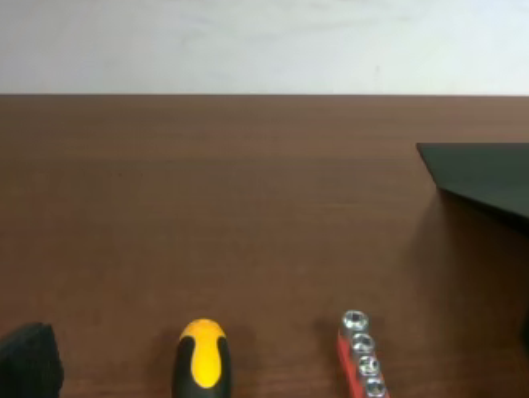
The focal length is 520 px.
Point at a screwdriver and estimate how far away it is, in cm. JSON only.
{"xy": [202, 376], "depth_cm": 25.0}
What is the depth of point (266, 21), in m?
0.576
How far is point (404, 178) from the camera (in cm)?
47.1
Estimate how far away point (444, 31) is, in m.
0.601
